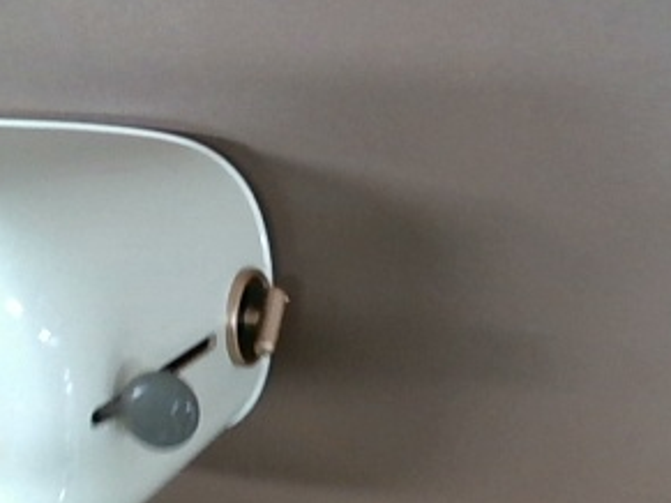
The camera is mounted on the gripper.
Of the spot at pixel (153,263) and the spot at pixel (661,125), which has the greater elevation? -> The spot at pixel (153,263)
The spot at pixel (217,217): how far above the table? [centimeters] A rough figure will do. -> 5 cm
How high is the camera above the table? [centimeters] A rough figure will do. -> 36 cm
